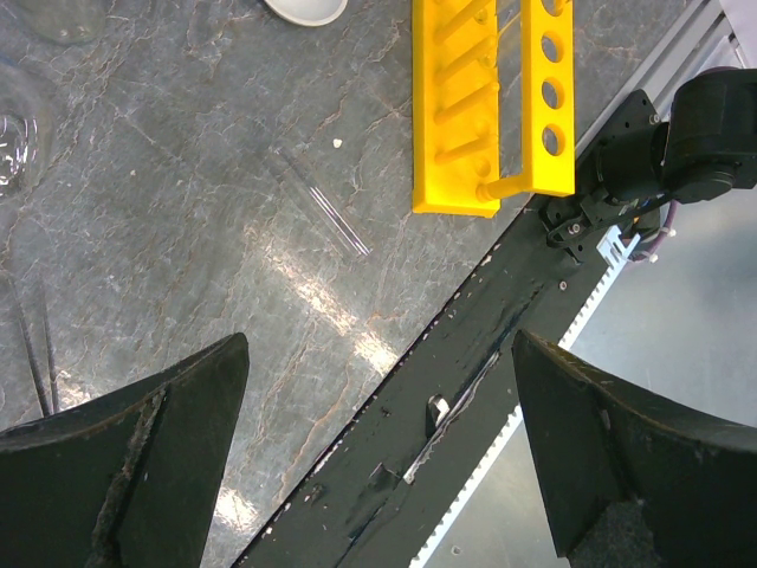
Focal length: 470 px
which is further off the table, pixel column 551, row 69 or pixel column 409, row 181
Pixel column 551, row 69
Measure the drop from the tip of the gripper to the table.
18.1 centimetres
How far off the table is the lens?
31.6 centimetres
